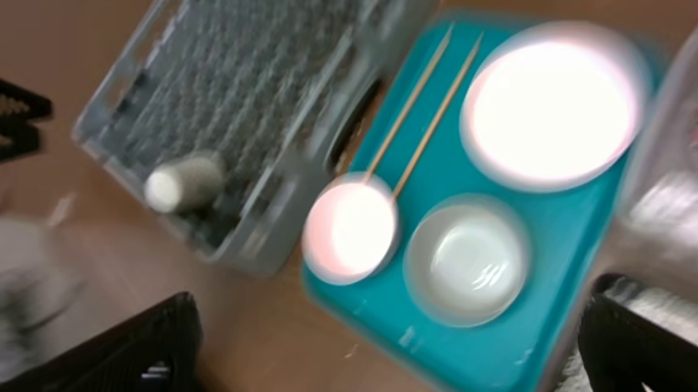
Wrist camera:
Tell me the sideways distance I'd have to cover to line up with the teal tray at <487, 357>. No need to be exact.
10 cm right
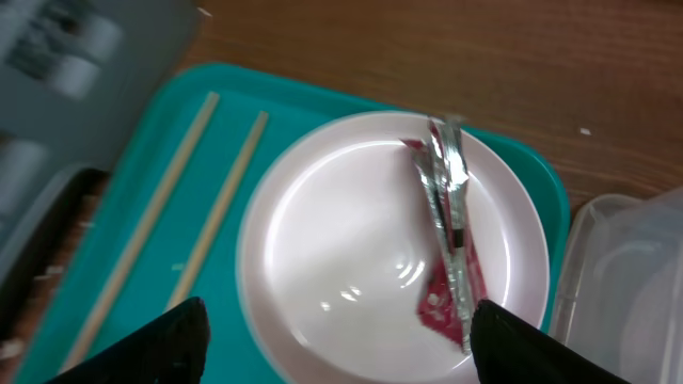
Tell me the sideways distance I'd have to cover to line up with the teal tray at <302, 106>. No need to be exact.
3 cm left
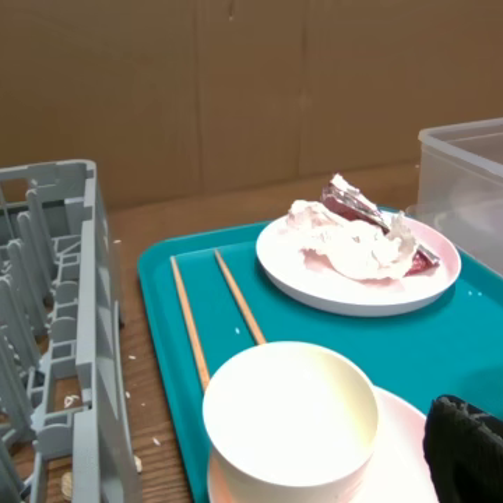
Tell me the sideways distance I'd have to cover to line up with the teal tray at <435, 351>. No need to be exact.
17 cm right
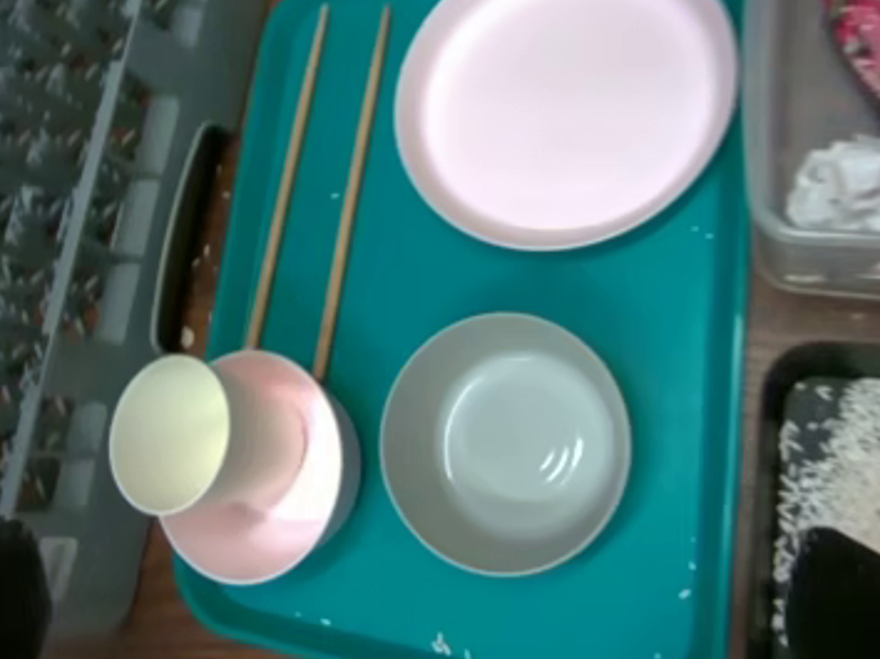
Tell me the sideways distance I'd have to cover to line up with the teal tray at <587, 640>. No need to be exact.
8 cm right
